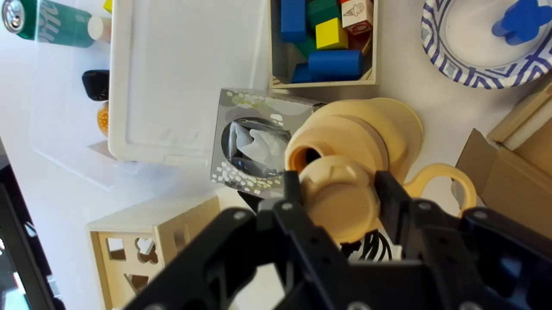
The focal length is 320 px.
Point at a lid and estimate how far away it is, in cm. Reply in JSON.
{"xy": [340, 206], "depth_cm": 16.1}
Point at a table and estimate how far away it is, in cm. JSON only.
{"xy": [405, 78], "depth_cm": 41.3}
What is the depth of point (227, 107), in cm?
36.3
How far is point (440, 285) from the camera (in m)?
0.077
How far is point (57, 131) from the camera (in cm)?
60.8
